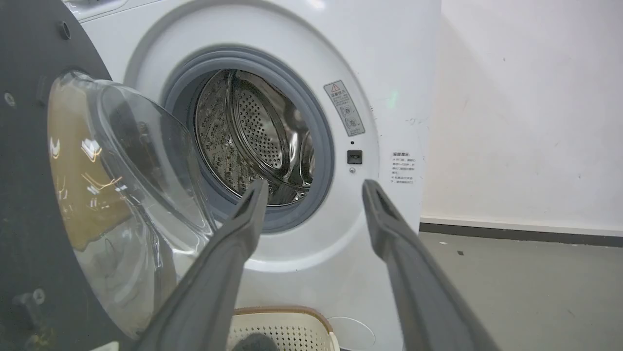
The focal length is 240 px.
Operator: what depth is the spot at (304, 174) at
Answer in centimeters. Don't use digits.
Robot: eighty-two centimetres
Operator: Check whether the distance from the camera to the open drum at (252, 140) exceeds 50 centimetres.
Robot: yes
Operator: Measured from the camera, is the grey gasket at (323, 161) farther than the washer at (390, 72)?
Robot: yes
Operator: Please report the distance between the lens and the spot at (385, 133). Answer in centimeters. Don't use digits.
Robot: thirty-two centimetres
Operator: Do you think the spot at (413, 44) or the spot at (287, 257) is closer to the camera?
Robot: the spot at (413, 44)
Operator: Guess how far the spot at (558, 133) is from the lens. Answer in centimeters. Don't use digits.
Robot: sixty-eight centimetres
